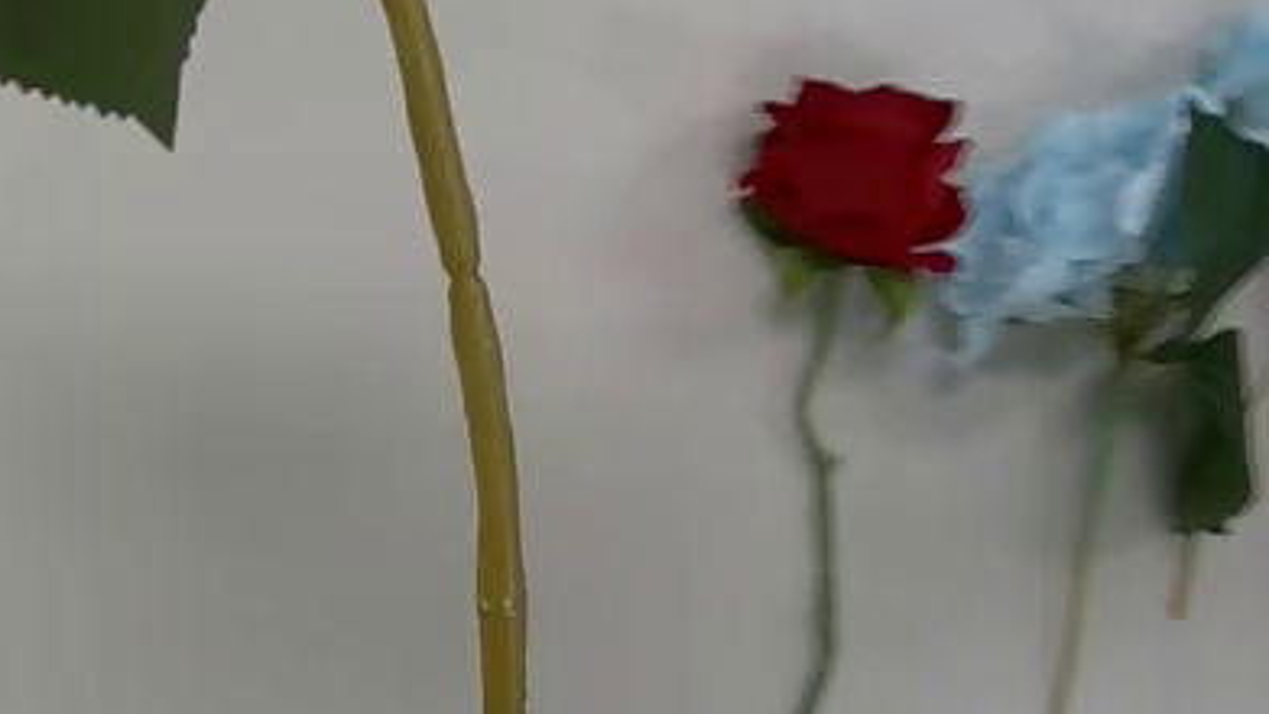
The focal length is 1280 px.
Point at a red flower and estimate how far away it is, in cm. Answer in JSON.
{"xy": [871, 176], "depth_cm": 44.0}
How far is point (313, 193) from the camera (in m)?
0.43
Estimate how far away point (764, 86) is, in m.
0.49
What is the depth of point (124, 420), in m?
0.40
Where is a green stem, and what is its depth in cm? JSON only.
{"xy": [829, 306], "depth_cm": 49.6}
